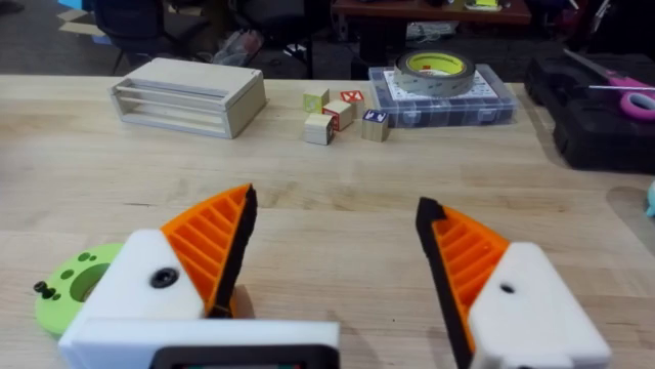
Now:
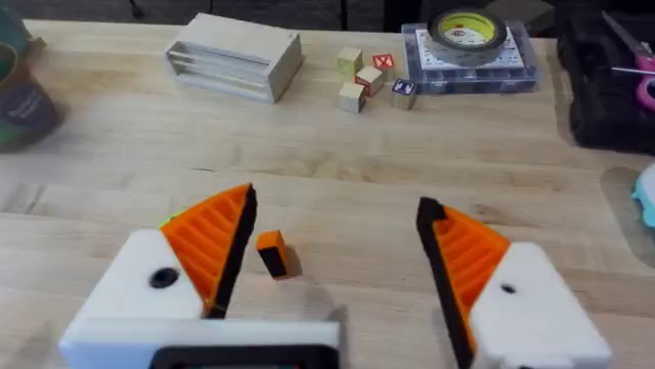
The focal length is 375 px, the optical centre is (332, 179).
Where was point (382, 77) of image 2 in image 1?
[351, 110]
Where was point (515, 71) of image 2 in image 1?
[489, 100]
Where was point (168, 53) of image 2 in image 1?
[114, 89]
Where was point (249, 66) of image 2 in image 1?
[205, 98]
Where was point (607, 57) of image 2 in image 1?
[579, 83]
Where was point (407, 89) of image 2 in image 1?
[380, 117]
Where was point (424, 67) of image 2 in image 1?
[395, 98]
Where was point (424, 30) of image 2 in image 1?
[392, 70]
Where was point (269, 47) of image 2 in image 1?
[229, 82]
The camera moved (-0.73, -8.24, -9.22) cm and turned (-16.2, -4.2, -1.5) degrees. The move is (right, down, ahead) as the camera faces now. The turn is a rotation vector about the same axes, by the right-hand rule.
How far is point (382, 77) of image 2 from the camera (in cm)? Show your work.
In image 1: (351, 110)
Lens distortion: small
With the camera's turn undone = (351, 110) rotated by (16.2, 4.2, 1.5) degrees = (386, -9)
Parallax in y = -9 - 77 = -86 px
Pixels from centre = -9 - 179 = -188 px
Depth = (focal length · move down - pixels from centre · move ahead) / parallax = (375 · (-8.24) - (-188) · (-9.22)) / (-86) = (-3090 - 1733.36) / (-86) = -4823.36 / (-86) = 56.1 cm
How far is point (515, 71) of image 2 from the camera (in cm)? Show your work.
In image 1: (489, 100)
Lens distortion: small
With the camera's turn undone = (489, 100) rotated by (16.2, 4.2, 1.5) degrees = (546, -21)
Parallax in y = -21 - 71 = -92 px
Pixels from centre = -21 - 179 = -200 px
Depth = (focal length · move down - pixels from centre · move ahead) / parallax = (375 · (-8.24) - (-200) · (-9.22)) / (-92) = (-3090 - 1844) / (-92) = -4934 / (-92) = 53.6 cm
